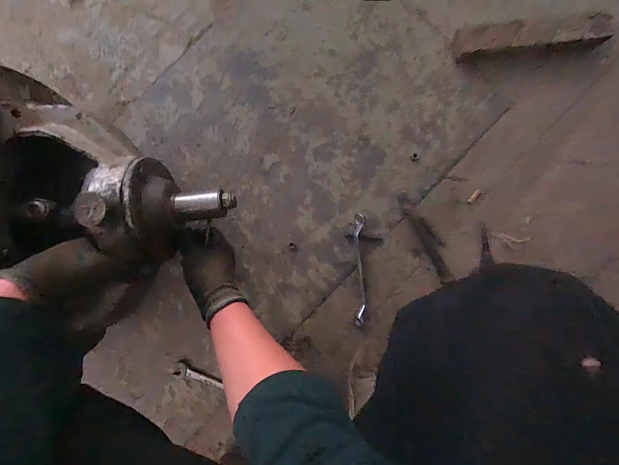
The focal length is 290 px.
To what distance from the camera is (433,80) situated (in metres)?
0.695

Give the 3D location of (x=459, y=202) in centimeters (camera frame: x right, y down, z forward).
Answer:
(36.2, -7.3, 70.3)

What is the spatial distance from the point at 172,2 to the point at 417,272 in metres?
0.880

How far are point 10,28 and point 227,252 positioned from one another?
2.681 feet

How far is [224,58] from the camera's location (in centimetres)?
68.4

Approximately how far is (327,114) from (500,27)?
436 millimetres

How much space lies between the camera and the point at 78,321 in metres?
0.338

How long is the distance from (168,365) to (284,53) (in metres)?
0.785

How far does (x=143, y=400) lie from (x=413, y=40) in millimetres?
1044

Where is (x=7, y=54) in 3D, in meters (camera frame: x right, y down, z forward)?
(-0.717, -0.422, 0.670)

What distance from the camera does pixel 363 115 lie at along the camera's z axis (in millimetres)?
690

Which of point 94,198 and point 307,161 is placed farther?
point 307,161

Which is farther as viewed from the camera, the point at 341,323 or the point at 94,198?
the point at 341,323

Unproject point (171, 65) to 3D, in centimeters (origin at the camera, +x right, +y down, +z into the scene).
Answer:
(-33.5, -40.3, 68.8)

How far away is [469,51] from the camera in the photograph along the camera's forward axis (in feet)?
2.210

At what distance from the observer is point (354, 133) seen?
2.261ft

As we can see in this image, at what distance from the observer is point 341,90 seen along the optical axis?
695 mm

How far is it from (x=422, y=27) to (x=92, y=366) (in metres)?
1.073

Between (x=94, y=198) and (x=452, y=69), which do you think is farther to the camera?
(x=452, y=69)

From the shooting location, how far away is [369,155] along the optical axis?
0.687 meters

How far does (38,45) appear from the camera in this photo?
68.3 cm
